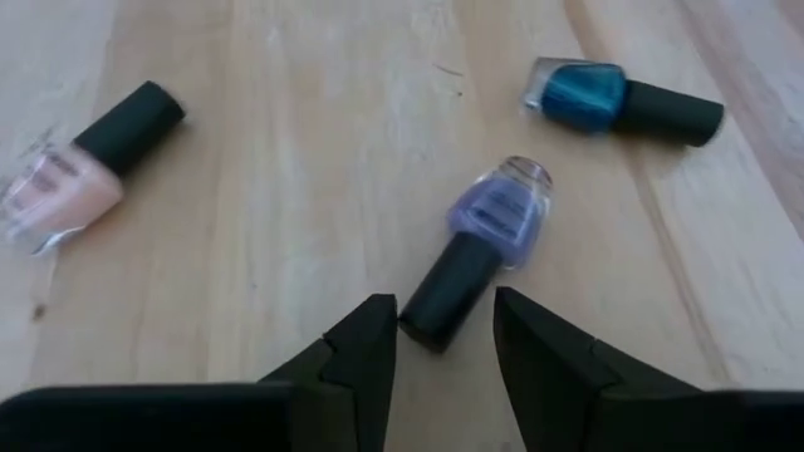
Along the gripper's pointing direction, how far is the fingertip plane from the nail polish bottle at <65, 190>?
0.016 m ahead.
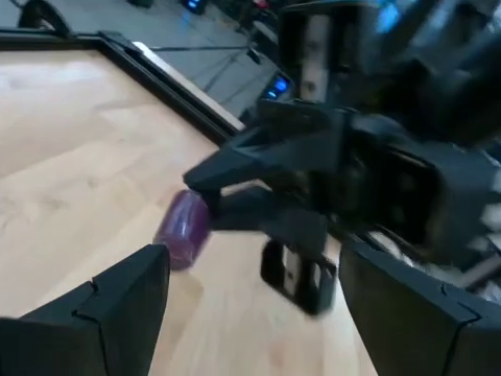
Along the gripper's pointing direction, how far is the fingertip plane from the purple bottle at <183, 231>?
0.018 m ahead.
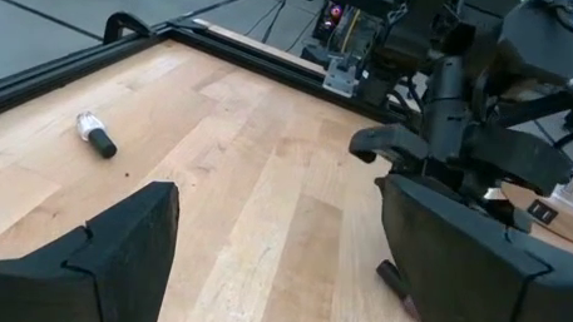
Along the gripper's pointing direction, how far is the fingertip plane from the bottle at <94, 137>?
0.260 m ahead.
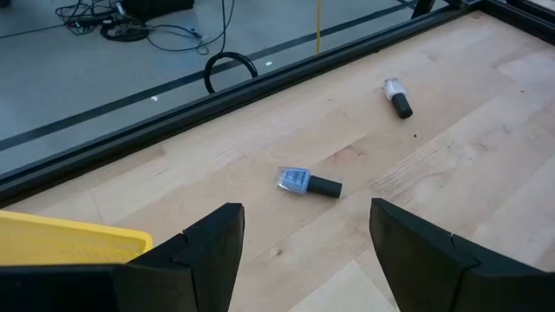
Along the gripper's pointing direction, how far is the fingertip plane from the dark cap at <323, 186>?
0.144 m ahead.
